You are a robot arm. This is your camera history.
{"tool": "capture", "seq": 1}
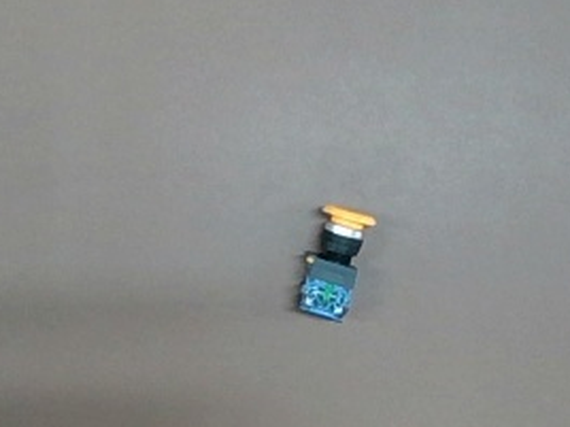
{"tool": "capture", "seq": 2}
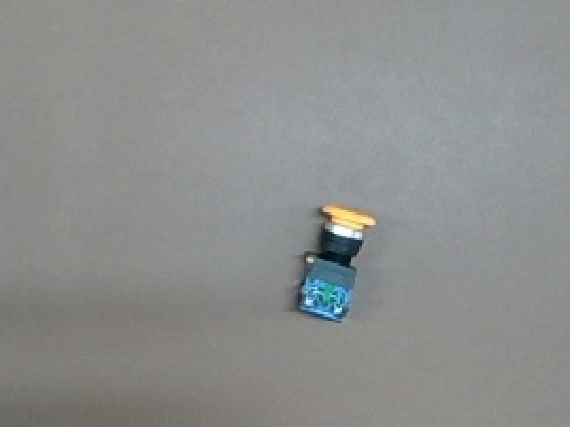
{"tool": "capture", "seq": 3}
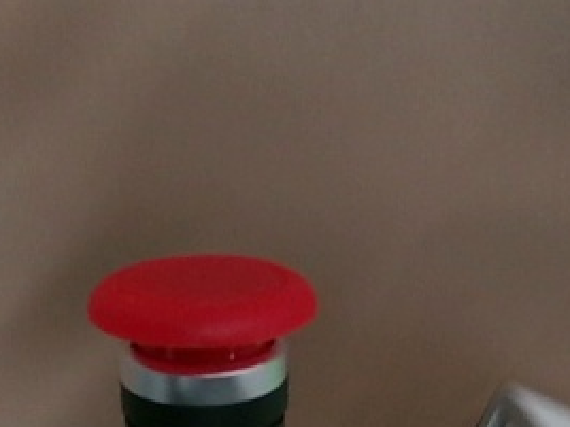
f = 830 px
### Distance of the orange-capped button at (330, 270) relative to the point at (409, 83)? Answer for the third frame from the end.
147 millimeters

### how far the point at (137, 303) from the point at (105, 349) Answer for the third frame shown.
290 millimeters

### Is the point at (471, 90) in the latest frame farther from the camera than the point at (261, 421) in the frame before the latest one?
no

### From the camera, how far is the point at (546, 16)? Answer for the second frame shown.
604 millimeters

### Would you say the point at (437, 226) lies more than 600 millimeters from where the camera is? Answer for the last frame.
no

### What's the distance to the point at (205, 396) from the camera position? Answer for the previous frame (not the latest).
599 millimeters

